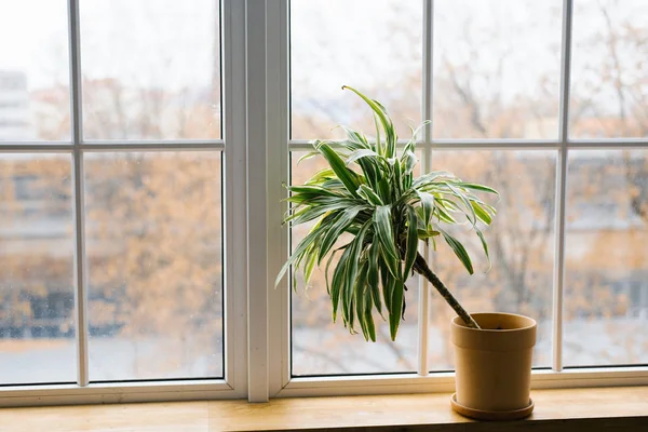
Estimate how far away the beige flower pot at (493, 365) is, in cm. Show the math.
Opposite edges: (493, 312), (493, 418)
Actual span ≈ 29.0 cm
Span in the image = 418 - 312 = 106 px
Focal length ≈ 760 px
Distance from the camera = focal length · actual span / span in the image = 760 · 29.0 / 106 = 207.9 cm
